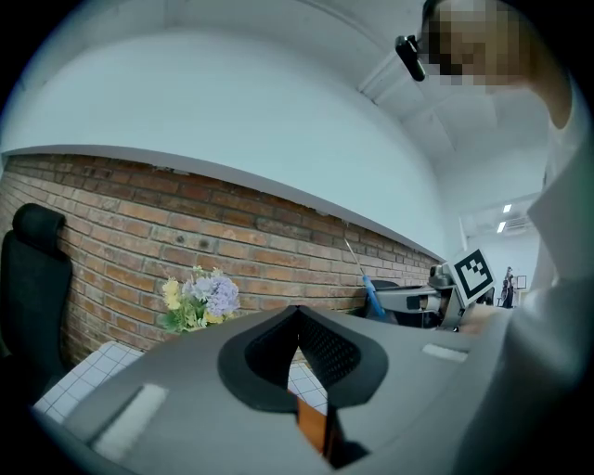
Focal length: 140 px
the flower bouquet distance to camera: 0.231 meters
